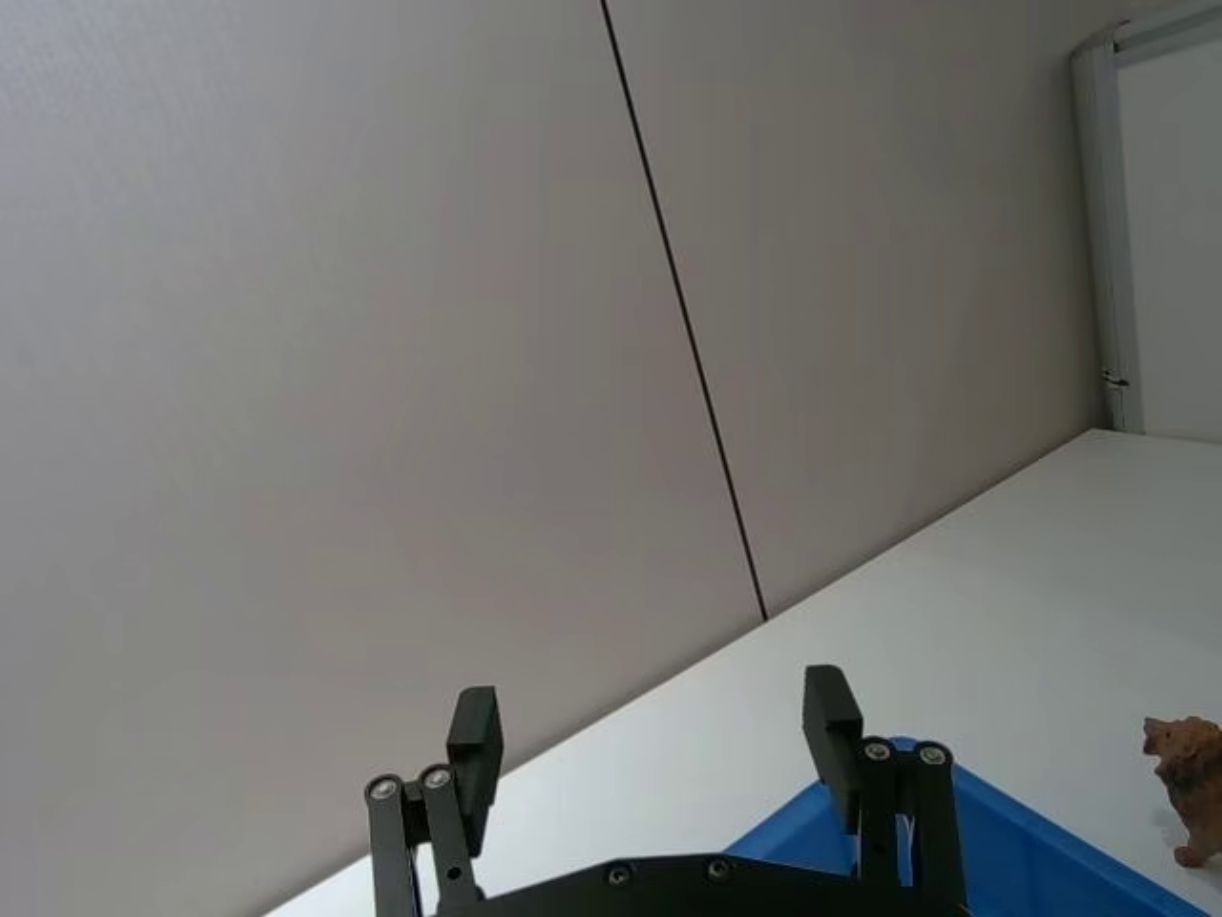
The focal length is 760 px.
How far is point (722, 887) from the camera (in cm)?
11.8
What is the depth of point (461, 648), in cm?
50.6
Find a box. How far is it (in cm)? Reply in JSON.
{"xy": [993, 862], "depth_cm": 31.6}
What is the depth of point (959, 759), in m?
0.426
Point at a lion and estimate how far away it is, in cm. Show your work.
Pixel: (1188, 763)
Opposite edges: (1182, 719), (1182, 866)
Size in pixels = 866 - 719 = 147 px
Physical size: about 6.5 cm
Depth = focal length * physical size / size in pixels = 760 * 6.5 / 147 = 33.6 cm
